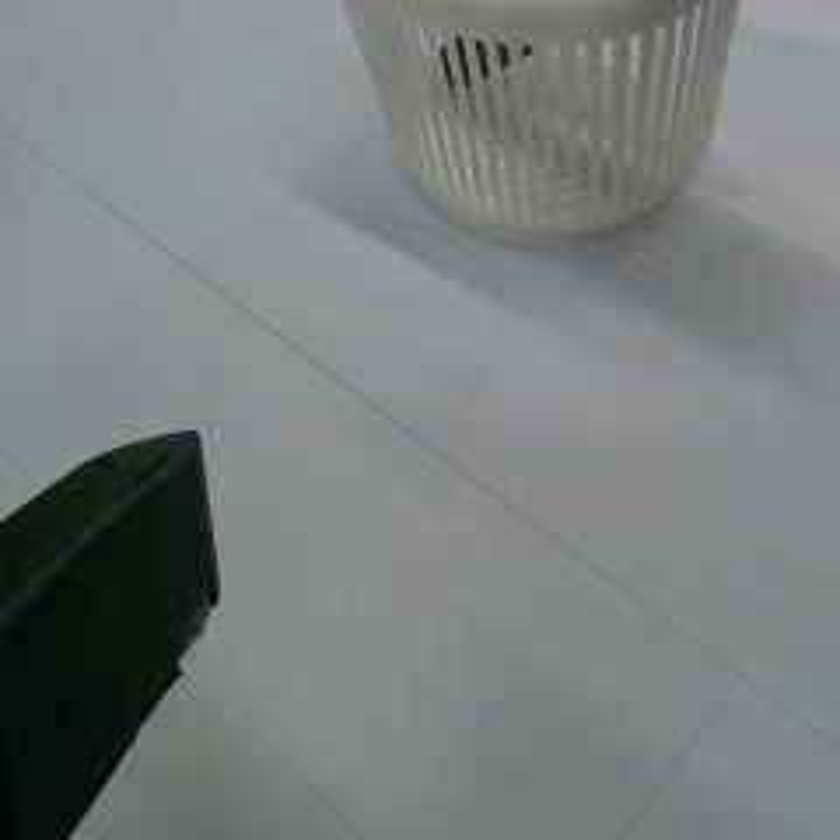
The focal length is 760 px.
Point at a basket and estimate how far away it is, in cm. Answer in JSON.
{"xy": [547, 106], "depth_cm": 22.6}
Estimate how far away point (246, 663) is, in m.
0.214
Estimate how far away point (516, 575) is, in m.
0.217
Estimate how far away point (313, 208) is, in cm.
30.7
